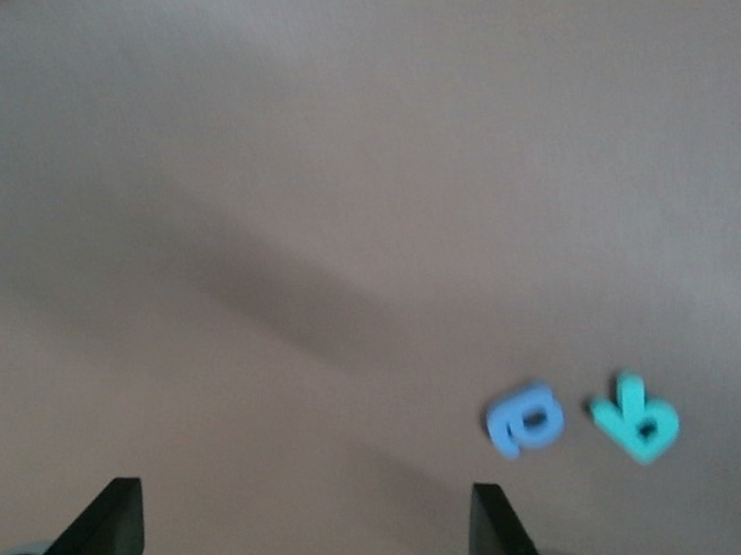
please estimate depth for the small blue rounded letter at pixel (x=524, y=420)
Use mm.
About 251 millimetres.
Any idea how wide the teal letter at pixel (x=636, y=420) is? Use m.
About 0.03 metres.
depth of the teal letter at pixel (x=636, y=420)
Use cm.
About 24 centimetres.
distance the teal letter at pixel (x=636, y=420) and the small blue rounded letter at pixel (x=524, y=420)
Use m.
About 0.05 metres.
